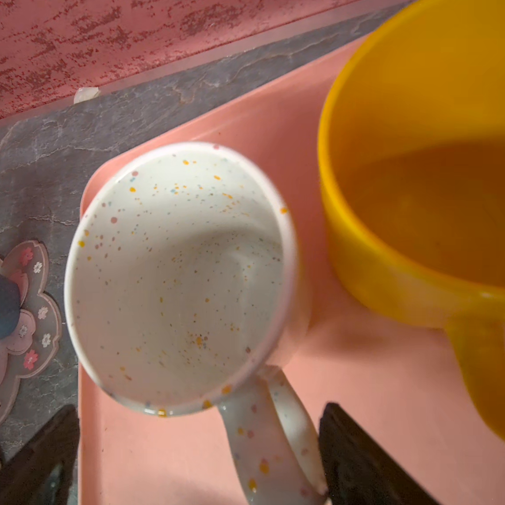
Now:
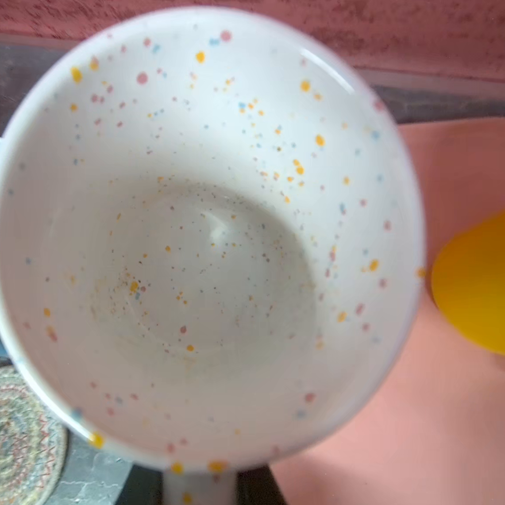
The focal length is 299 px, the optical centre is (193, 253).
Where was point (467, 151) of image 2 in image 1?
hidden
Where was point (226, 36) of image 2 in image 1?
moved
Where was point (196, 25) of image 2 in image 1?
moved
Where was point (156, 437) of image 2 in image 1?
moved
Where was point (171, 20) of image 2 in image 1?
moved
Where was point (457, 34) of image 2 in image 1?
out of view
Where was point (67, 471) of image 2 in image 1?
out of view
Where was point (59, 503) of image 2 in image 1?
out of view
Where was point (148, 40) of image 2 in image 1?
moved
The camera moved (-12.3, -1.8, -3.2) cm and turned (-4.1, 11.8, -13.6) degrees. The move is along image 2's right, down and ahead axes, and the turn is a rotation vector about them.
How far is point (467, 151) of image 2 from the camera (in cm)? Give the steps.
Match in image 1: hidden, so can't triangulate
Depth: about 23.1 cm
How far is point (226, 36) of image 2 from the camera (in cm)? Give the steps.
Match in image 1: it moved, so can't triangulate
Depth: about 6.8 cm
